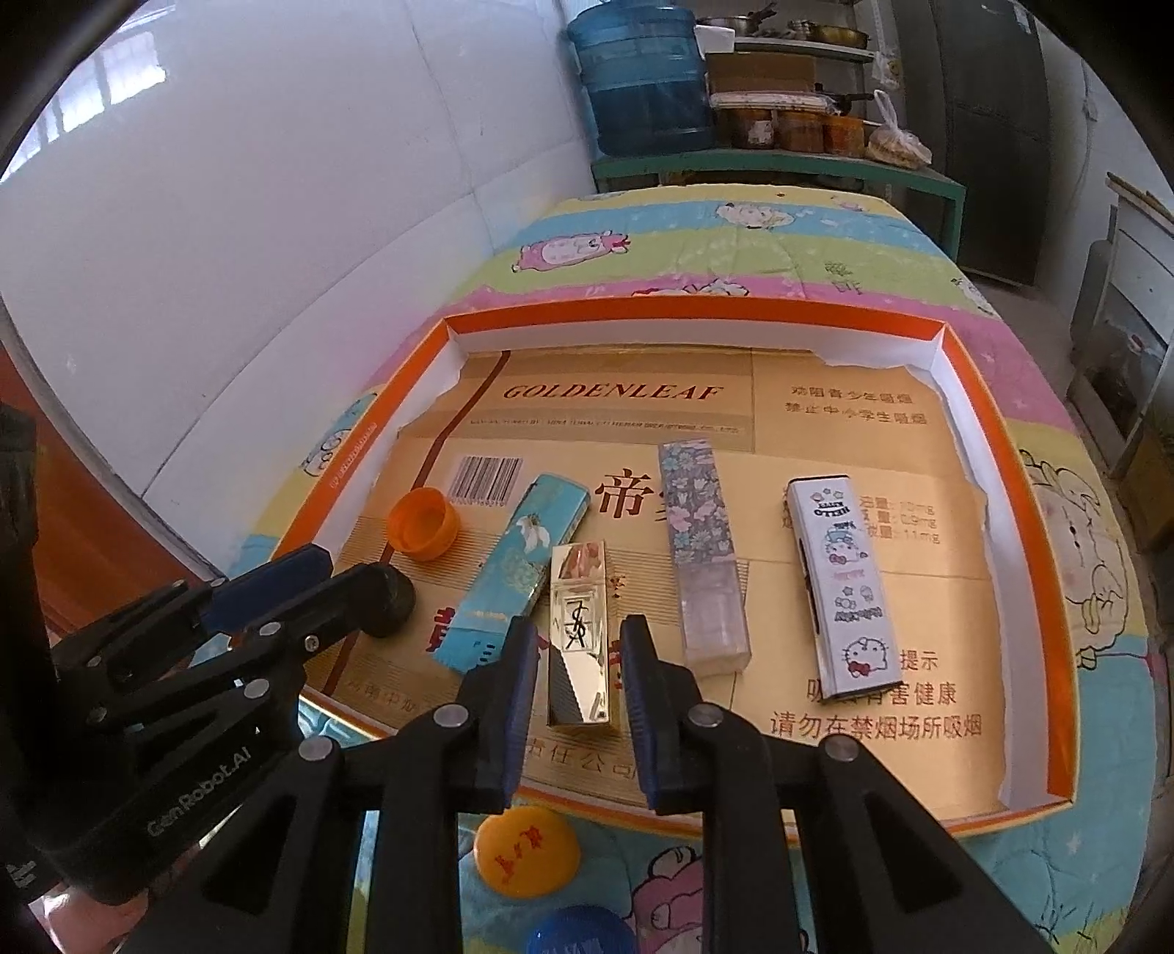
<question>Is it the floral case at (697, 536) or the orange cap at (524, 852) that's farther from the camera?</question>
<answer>The floral case.</answer>
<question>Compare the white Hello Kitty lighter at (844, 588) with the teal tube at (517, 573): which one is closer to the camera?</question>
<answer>The white Hello Kitty lighter.</answer>
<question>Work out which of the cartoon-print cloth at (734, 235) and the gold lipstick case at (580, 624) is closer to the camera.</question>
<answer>The gold lipstick case.</answer>
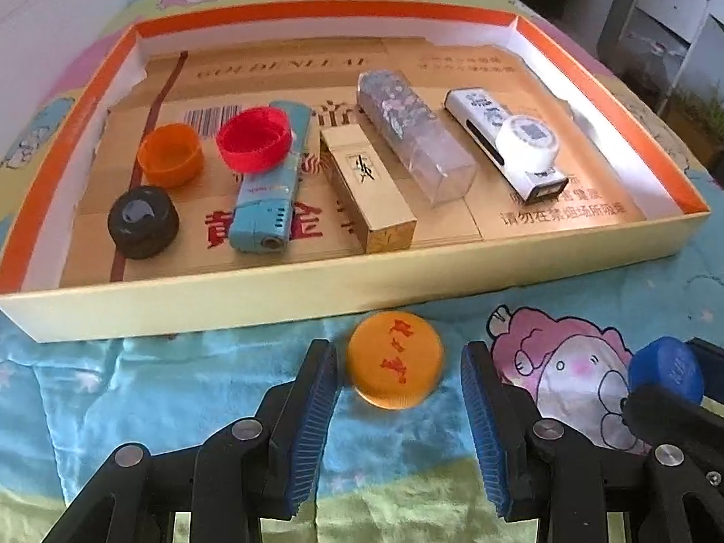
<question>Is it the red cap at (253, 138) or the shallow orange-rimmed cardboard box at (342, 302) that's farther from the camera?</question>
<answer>The red cap.</answer>
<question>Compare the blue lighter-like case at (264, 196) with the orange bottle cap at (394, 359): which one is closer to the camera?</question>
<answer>The orange bottle cap.</answer>
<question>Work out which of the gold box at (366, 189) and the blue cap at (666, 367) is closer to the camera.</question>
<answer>The blue cap.</answer>
